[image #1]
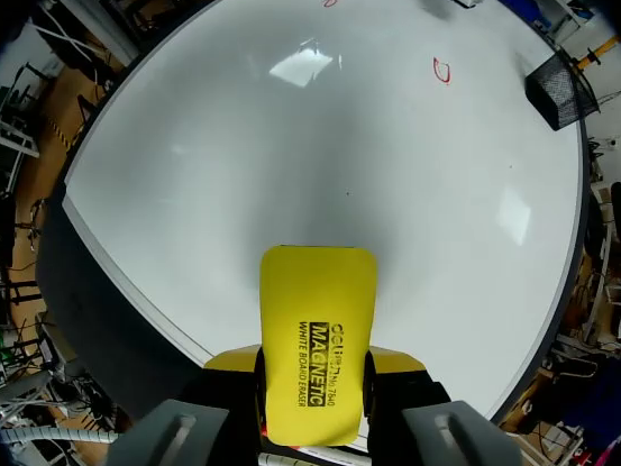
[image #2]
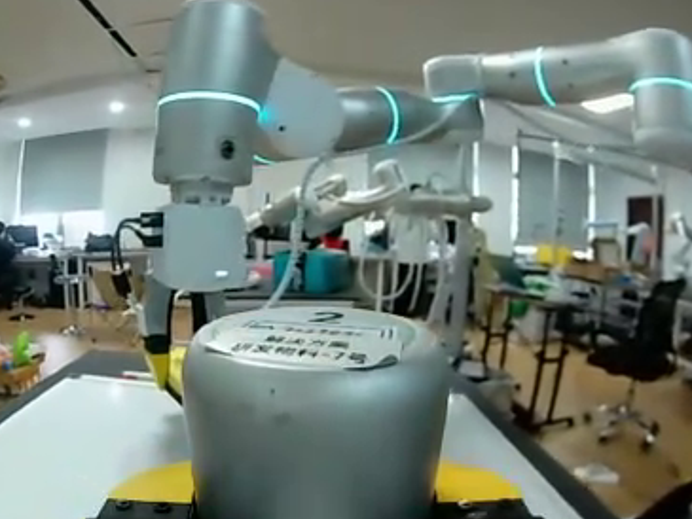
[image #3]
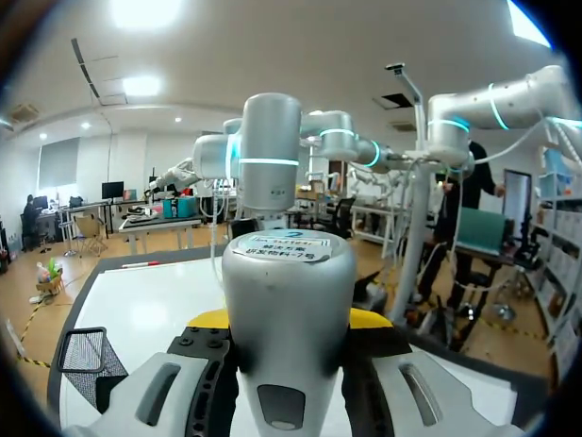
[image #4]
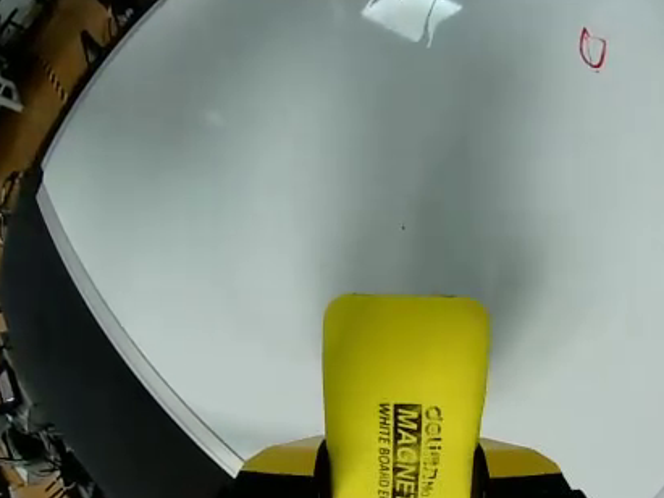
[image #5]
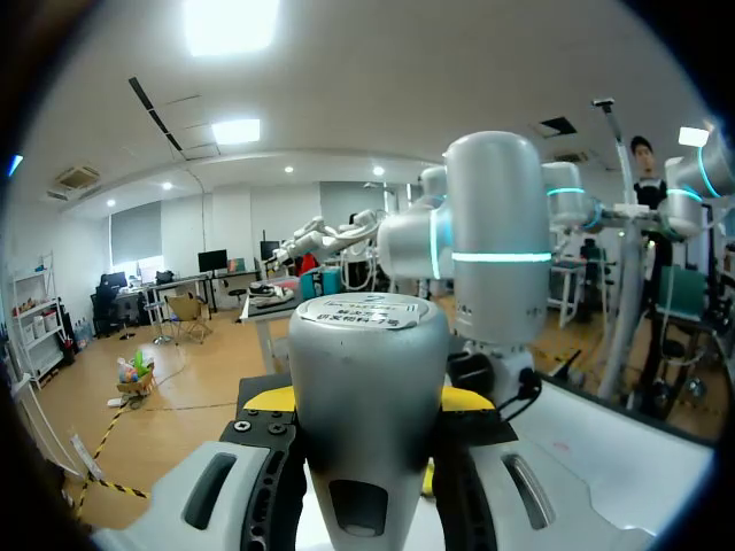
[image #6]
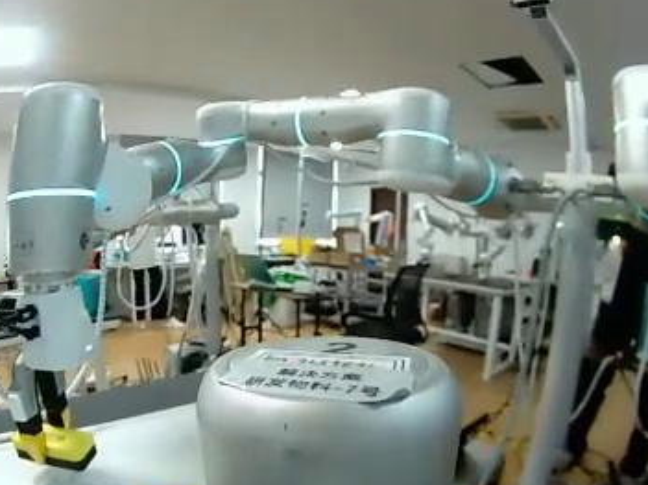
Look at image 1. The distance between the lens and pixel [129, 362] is 15.5 centimetres.
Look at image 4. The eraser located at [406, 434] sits 7.8 centimetres from the camera.
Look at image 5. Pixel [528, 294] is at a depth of 17.0 centimetres.
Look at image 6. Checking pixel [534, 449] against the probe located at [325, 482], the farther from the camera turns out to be pixel [534, 449].
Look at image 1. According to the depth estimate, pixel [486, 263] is 16.0 centimetres from the camera.
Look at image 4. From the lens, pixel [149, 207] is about 19.5 centimetres away.
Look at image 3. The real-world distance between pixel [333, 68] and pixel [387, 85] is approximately 85.4 centimetres.
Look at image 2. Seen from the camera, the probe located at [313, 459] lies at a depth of 5.8 centimetres.
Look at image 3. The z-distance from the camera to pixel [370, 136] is 468.7 centimetres.
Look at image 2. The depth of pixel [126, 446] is 33.6 centimetres.
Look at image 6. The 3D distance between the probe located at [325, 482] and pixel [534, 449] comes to 110.3 centimetres.
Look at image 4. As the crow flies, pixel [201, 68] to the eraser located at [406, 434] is 23.6 centimetres.
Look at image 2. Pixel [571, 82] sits 49.4 centimetres from the camera.
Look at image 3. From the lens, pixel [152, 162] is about 389.1 centimetres away.
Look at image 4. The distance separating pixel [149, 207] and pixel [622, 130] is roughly 29.2 centimetres.
